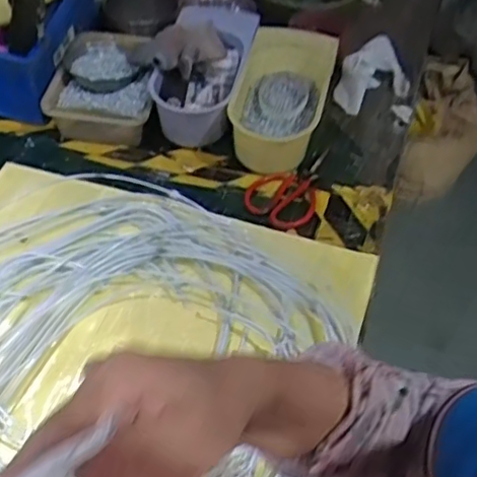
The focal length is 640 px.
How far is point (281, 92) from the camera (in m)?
0.95
